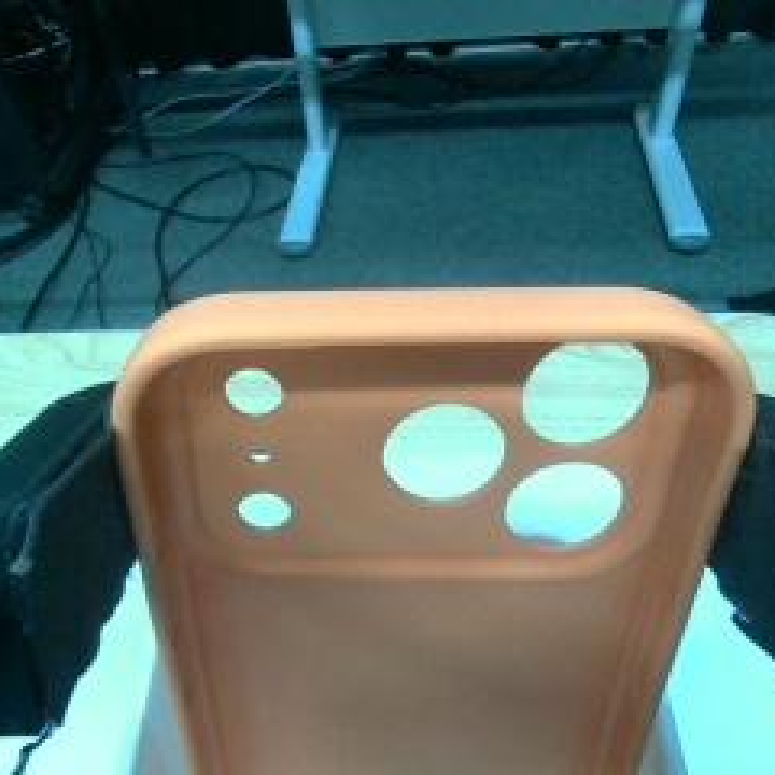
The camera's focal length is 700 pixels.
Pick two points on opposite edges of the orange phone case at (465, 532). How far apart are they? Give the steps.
Real size ~ 7.2 cm
Endpoints: (137, 532), (712, 532)
Size in the image = 712 - 137 = 575 px
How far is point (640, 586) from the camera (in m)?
0.097
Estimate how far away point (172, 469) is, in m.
0.091
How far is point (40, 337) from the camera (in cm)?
38.4
